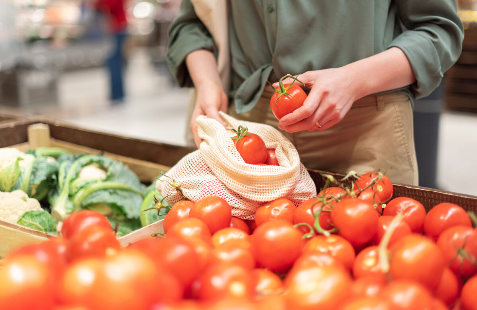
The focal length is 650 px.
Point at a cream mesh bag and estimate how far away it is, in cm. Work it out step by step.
Location: (234, 171)
Edges: (173, 166), (309, 175)
Apparent size = sqrt((309 - 173)**2 + (175 - 166)**2) = 136 px
Real size ~ 23.4 cm
Distance from the camera = focal length * real size / apparent size = 650 * 23.4 / 136 = 111.8 cm
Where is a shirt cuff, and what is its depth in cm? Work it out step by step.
Location: (420, 61)
Edges: (408, 30), (431, 91)
Apparent size = sqrt((431 - 408)**2 + (91 - 30)**2) = 65 px
Real size ~ 11.9 cm
Distance from the camera = focal length * real size / apparent size = 650 * 11.9 / 65 = 119.0 cm
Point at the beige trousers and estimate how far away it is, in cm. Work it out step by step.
Location: (355, 139)
Edges: (228, 112), (413, 146)
Apparent size = sqrt((413 - 228)**2 + (146 - 112)**2) = 188 px
Real size ~ 37.0 cm
Distance from the camera = focal length * real size / apparent size = 650 * 37.0 / 188 = 127.9 cm
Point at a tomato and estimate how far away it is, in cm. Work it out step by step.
Location: (225, 283)
Edges: (197, 284), (253, 281)
Apparent size = sqrt((253 - 197)**2 + (284 - 281)**2) = 56 px
Real size ~ 6.9 cm
Distance from the camera = focal length * real size / apparent size = 650 * 6.9 / 56 = 80.1 cm
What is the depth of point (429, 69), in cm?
119.6
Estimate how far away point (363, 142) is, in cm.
128.6
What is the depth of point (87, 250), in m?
0.828
